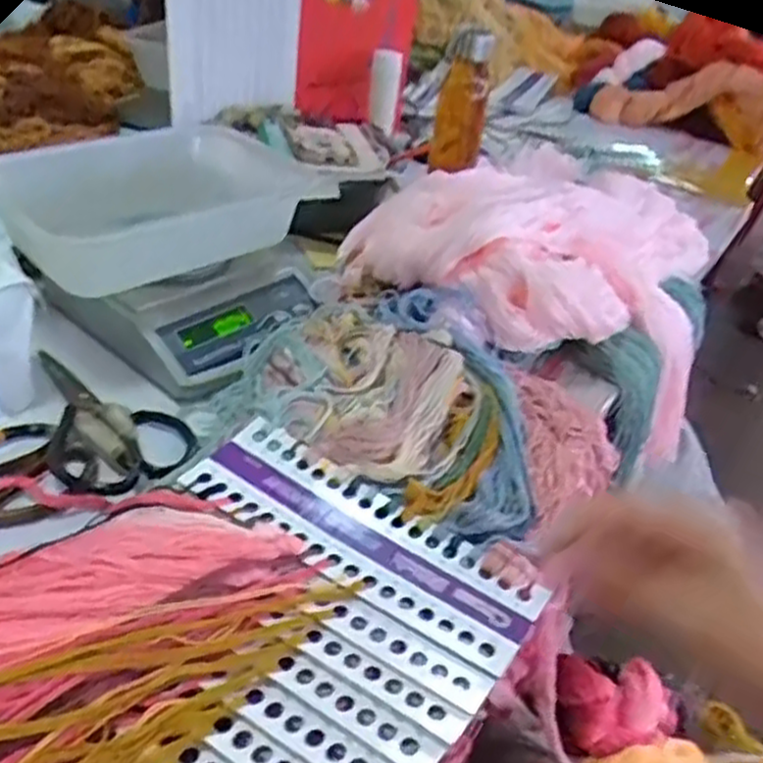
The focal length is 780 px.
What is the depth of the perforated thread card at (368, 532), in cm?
50.7
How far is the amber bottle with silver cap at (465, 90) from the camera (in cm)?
101.2
